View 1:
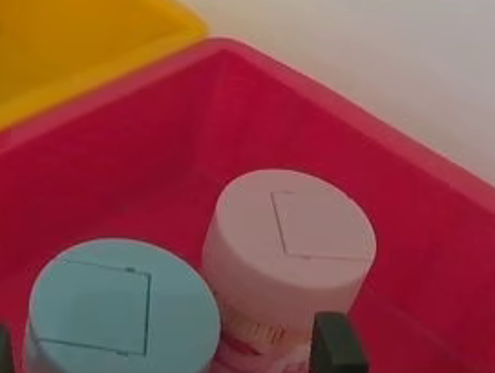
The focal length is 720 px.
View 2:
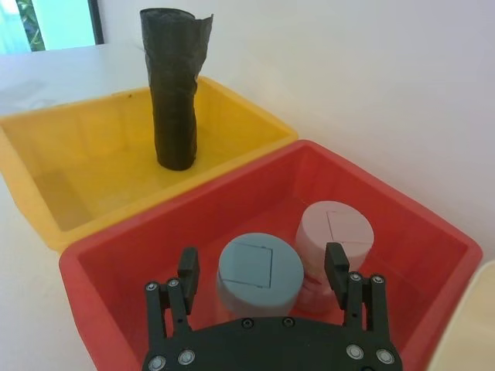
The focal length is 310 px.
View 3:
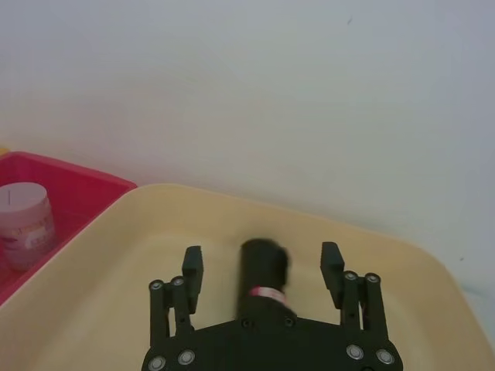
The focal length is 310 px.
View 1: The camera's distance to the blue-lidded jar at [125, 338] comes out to 15.2 cm.
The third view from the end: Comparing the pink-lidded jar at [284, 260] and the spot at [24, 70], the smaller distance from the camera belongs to the pink-lidded jar at [284, 260].
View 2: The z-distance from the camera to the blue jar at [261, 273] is 14.7 cm.
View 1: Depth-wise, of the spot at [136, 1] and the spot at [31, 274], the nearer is the spot at [31, 274].
